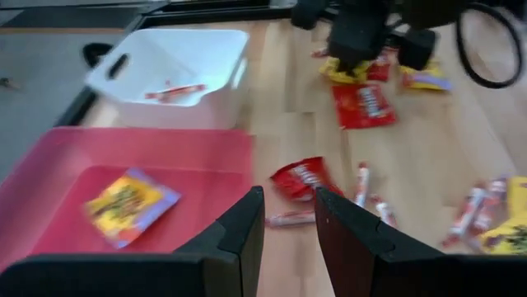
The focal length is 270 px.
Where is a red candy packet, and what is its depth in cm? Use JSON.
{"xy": [297, 178], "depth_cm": 29.6}
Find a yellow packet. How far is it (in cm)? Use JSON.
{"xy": [504, 240], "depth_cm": 23.8}
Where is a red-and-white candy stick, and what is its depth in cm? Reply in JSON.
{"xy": [291, 219], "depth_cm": 27.9}
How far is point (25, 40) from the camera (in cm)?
259.6
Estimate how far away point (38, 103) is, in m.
1.949
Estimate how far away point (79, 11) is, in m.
2.879
